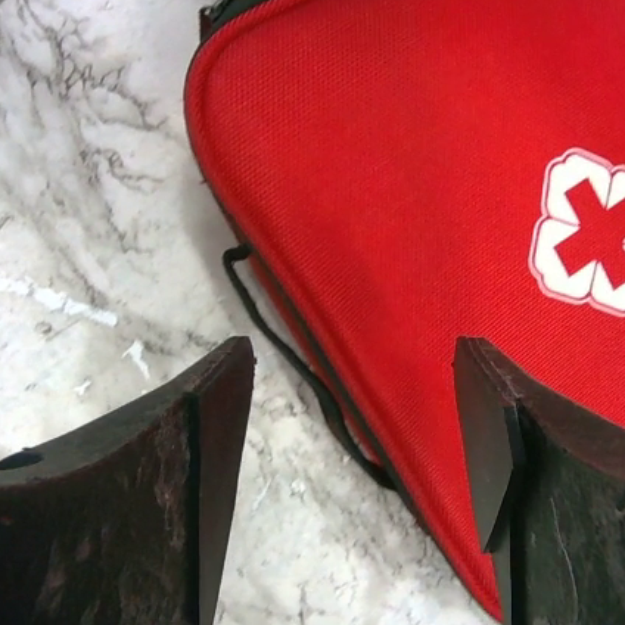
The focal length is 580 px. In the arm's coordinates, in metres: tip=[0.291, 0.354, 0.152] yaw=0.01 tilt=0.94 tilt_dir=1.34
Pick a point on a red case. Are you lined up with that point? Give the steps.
Red case: pixel (490, 128)
Where the gripper would land, going straight down: (316, 333)
Offset right in the image: about 0.060 m
Offset up in the image: about 0.069 m
Image right, in the arm's axes = (cos(yaw), sin(yaw)) = (cos(0.01), sin(0.01)) = (1.000, 0.010)
Image up, in the arm's axes = (-sin(yaw), cos(yaw)) = (-0.010, 1.000)
Move = offset right * image right + offset up * image up = 0.060 * (1.000, 0.010) + 0.069 * (-0.010, 1.000) = (0.059, 0.070) m
New position = tip + move = (0.291, 0.354) + (0.059, 0.070) = (0.350, 0.424) m
Distance to move = sqrt(0.059^2 + 0.070^2) = 0.092 m
Lined up (within 0.02 m)? 0.092 >= 0.02, so no
